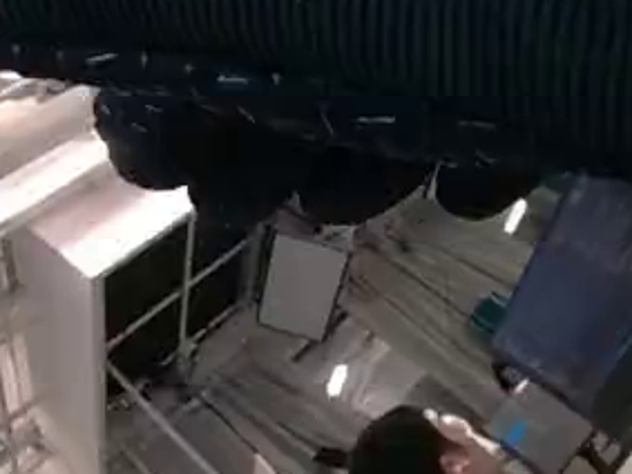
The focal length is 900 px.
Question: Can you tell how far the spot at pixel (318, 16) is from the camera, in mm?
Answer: 69 mm from the camera.

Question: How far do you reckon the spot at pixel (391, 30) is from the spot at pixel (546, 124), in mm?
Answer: Approximately 13 mm.

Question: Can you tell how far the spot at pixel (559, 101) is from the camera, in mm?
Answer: The camera is 65 mm from the spot at pixel (559, 101).

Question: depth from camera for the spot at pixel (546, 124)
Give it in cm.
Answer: Close to 7 cm.

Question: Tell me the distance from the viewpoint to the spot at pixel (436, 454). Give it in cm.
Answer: Close to 129 cm.

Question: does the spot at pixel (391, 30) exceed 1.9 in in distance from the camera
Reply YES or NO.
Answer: YES

